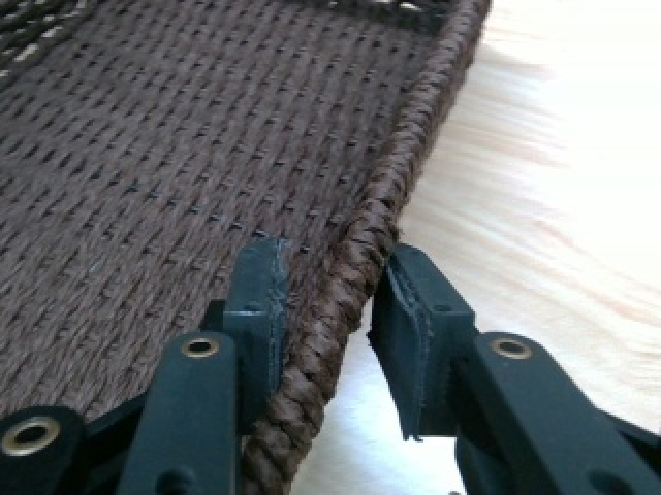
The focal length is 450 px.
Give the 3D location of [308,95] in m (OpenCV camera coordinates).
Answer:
(-0.012, -0.083, 0.244)

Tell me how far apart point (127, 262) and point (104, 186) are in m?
0.048

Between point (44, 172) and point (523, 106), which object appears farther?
point (523, 106)

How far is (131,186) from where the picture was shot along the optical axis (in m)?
0.211

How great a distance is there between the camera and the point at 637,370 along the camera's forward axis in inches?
7.70

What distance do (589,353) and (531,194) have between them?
0.266 ft

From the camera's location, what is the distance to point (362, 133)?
231 mm

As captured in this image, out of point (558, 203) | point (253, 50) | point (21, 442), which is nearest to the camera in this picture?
point (21, 442)

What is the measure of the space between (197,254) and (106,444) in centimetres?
13.6

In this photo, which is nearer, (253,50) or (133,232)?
(133,232)

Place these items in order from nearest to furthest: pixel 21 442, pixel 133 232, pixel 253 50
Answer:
pixel 21 442
pixel 133 232
pixel 253 50

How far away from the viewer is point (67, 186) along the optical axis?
210 mm

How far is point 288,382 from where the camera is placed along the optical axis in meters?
0.078

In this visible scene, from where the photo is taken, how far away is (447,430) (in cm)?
8.0

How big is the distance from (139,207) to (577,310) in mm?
204

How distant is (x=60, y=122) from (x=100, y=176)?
4.9 centimetres

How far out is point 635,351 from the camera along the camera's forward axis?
19.9 cm

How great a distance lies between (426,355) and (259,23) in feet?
0.862

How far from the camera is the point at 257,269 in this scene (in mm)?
90

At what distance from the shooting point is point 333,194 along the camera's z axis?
211 millimetres

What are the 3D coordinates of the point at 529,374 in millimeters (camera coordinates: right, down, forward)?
(28, 18, 67)

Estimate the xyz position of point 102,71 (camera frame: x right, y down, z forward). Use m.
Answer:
(-0.136, -0.105, 0.254)

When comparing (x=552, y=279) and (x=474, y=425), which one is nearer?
(x=474, y=425)
